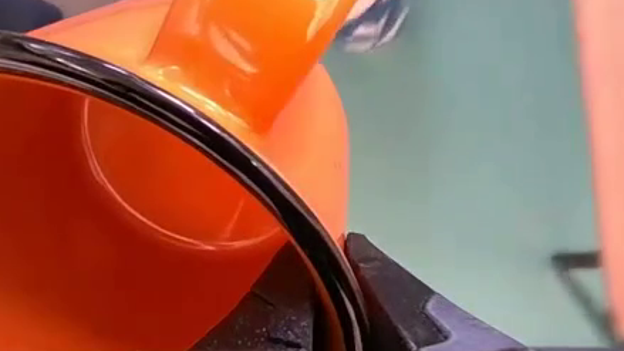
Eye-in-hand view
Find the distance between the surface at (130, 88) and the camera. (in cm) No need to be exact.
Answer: 7 cm
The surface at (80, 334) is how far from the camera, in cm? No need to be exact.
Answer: 12 cm
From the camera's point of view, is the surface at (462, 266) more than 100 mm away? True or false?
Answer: true
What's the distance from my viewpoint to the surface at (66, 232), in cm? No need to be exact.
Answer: 13 cm
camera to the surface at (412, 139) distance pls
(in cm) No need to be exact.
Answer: 34 cm
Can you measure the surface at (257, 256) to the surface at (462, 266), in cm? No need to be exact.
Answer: 23 cm
